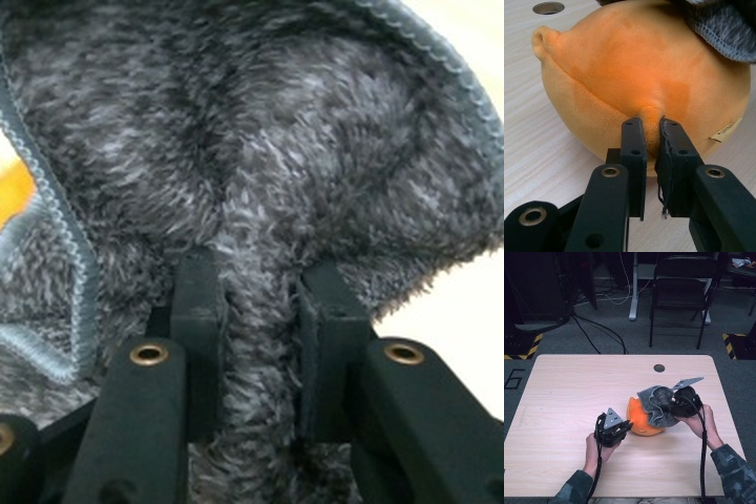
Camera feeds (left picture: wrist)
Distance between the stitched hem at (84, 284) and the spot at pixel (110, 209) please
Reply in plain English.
Measured point to point, the stitched hem at (84, 284) and the spot at pixel (110, 209) are 0.016 m apart.
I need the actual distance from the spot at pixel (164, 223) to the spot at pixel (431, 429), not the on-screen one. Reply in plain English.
The straight-line distance between the spot at pixel (164, 223) and the spot at pixel (431, 429) is 0.060 m.
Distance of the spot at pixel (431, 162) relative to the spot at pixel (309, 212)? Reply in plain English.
Measured in 3D, the distance from the spot at pixel (309, 212) to the spot at pixel (431, 162) is 0.026 m.
